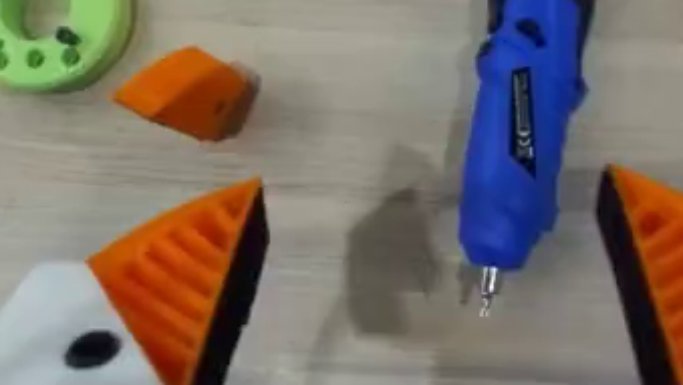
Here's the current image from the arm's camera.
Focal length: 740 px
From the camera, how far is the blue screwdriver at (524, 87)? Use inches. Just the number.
13.5
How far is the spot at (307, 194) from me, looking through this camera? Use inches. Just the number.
15.7
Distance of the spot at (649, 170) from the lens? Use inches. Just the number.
14.7
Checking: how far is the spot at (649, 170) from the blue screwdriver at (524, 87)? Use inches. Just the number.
3.5
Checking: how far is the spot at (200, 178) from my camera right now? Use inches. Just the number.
16.0
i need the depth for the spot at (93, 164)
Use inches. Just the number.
16.3
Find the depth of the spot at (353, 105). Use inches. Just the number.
15.6
